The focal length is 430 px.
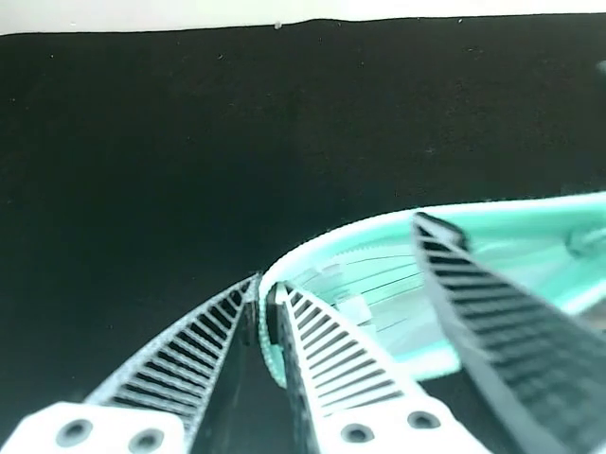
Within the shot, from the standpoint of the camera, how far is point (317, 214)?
0.39 m

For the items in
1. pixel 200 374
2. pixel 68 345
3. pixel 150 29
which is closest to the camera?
pixel 200 374

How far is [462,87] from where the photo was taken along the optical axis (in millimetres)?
419

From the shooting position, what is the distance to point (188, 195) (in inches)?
16.48

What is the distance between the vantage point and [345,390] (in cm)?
9.4

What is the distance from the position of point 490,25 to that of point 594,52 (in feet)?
0.34

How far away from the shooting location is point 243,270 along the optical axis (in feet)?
1.23

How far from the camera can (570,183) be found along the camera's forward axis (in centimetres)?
35.8

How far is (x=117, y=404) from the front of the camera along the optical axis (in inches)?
3.49

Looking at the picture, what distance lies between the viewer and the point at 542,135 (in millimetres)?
382

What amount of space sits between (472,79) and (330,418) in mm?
417

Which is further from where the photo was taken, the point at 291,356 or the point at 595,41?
the point at 595,41

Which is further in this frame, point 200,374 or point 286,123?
point 286,123

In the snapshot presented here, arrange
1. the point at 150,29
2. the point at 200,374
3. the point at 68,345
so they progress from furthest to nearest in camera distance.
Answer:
the point at 150,29 → the point at 68,345 → the point at 200,374

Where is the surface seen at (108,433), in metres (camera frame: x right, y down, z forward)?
(-0.033, 0.035, 0.073)

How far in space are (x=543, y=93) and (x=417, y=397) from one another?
40.6cm

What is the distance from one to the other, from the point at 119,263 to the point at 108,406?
1.111 feet

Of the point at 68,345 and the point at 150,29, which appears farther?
the point at 150,29

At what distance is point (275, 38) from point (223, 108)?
4.18 inches

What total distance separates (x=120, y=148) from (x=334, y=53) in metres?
0.25

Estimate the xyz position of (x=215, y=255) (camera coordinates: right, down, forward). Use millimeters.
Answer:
(-79, 26, 386)

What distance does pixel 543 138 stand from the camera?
380 mm

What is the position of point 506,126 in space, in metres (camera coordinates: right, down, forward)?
(0.185, -0.092, 0.392)
